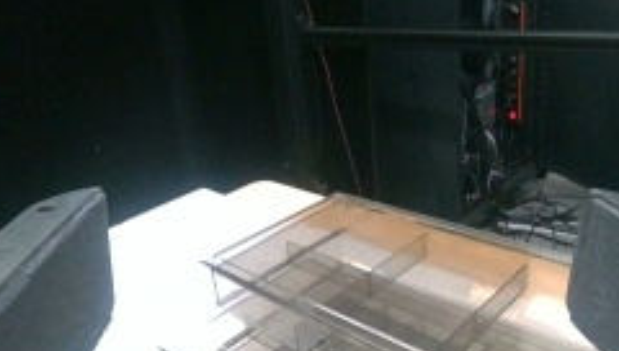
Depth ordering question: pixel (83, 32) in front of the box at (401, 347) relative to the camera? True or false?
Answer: false
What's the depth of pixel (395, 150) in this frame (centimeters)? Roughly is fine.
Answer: ~188 centimeters
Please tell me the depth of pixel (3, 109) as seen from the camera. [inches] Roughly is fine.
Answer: ~43 inches
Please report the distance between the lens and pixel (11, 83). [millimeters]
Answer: ~1098 millimeters
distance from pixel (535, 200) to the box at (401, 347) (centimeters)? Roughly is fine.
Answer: ~207 centimeters
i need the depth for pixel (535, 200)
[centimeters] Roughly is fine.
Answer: ~217 centimeters
